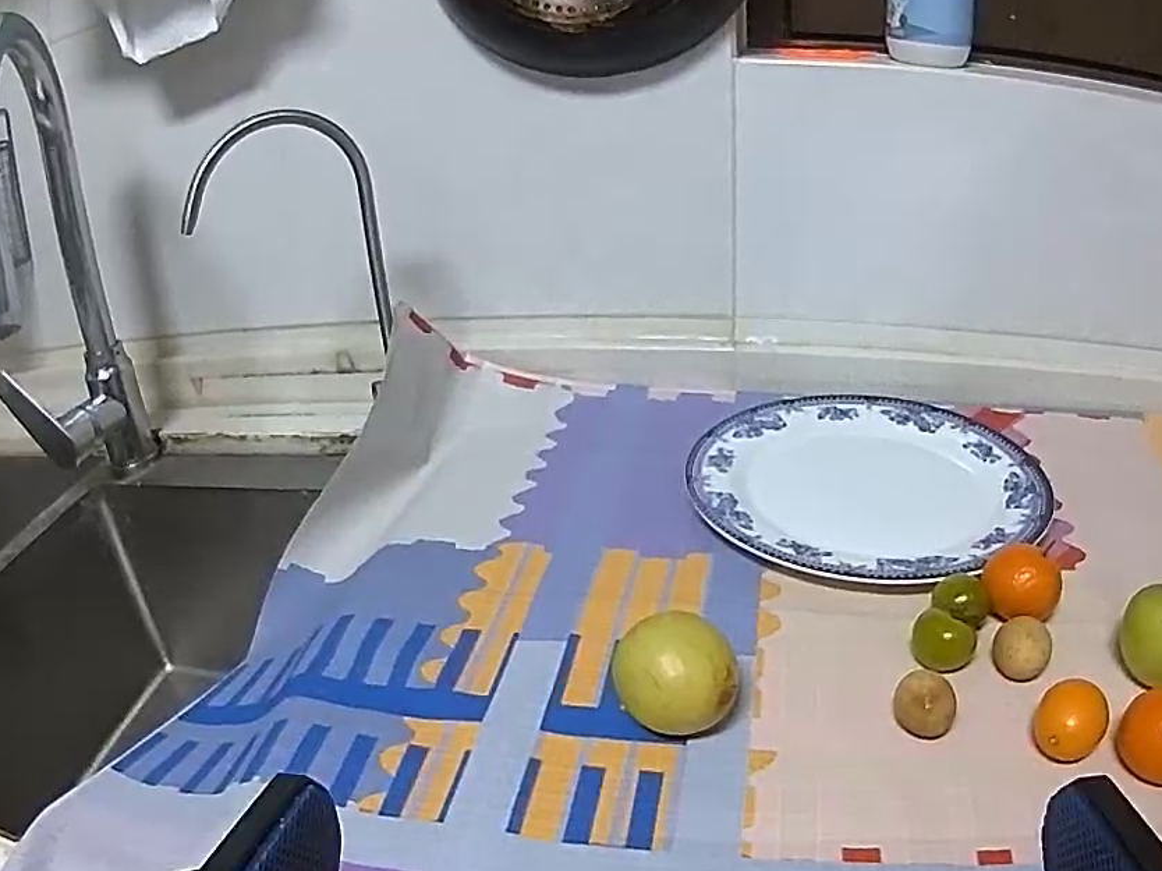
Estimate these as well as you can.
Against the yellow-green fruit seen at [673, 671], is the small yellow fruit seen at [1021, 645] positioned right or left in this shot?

Right.

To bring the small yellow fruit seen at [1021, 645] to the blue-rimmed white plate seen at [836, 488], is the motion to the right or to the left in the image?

Left.

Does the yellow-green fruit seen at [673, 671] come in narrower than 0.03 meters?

No.

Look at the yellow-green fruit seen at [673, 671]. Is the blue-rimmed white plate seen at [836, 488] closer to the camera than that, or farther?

Farther.

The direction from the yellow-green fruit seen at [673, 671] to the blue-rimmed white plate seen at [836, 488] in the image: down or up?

Up.

